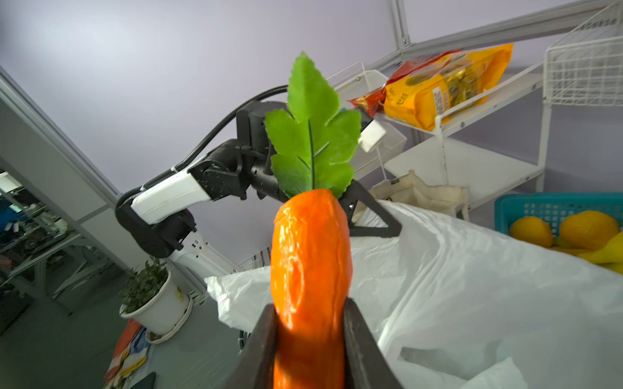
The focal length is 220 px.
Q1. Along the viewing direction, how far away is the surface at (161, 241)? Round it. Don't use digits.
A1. forty-two centimetres

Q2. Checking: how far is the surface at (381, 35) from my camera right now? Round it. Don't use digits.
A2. seventy-two centimetres

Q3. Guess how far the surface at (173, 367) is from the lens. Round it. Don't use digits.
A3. sixty-three centimetres

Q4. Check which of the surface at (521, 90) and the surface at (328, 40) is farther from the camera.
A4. the surface at (328, 40)

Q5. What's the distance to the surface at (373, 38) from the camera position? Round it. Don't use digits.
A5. seventy-two centimetres

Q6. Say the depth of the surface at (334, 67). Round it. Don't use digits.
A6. seventy-two centimetres

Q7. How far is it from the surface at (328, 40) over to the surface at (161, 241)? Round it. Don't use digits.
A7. sixty-nine centimetres

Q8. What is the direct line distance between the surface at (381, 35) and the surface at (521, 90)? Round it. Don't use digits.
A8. fifty-one centimetres

